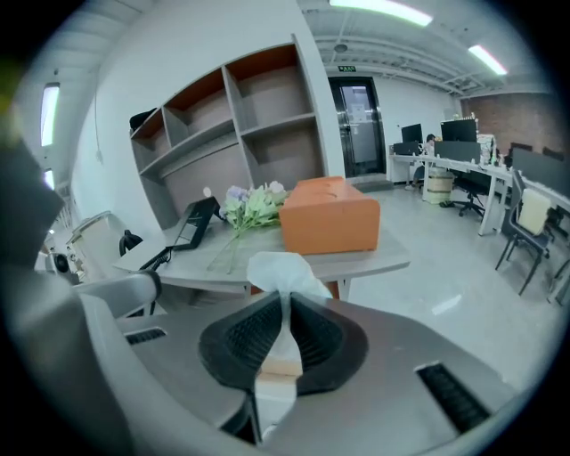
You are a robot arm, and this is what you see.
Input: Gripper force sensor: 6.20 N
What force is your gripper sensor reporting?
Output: 6.20 N
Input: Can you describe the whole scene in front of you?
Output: You are looking through a wide fisheye lens at a bright office with a shiny pale floor. Ahead is a desk with a bunch of flowers, an orange box and a dark device on it, with a shelving unit against the white wall behind. To the right are a dark door and more desks with monitors and chairs.
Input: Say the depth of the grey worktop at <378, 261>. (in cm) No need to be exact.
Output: 17 centimeters
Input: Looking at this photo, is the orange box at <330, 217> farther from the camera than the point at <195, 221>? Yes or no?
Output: no
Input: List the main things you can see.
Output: I can see a desk, flowers, an orange box, shelves, a door, monitors, chairs and ceiling lights.
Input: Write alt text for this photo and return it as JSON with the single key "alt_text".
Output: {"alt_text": "Fisheye view of an office, with a gripper in front of a desk holding flowers and an orange box"}
